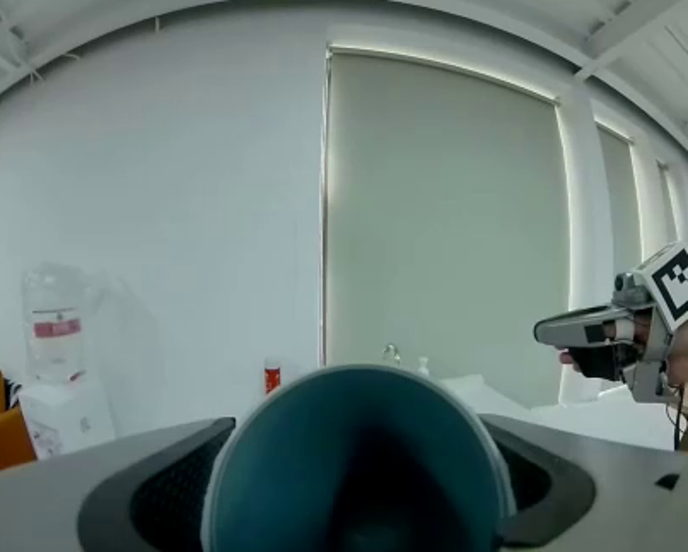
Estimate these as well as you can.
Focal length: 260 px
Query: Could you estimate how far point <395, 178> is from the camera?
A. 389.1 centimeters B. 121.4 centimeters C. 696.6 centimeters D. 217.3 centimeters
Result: B. 121.4 centimeters
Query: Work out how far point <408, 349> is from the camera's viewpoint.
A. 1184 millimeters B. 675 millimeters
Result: A. 1184 millimeters
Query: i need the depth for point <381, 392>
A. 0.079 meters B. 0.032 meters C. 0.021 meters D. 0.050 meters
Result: A. 0.079 meters
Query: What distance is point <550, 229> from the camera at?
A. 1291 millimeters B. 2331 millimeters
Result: A. 1291 millimeters
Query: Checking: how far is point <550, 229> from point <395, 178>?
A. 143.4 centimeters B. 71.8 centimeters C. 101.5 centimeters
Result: C. 101.5 centimeters
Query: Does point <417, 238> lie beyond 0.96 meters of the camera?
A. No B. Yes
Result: B. Yes
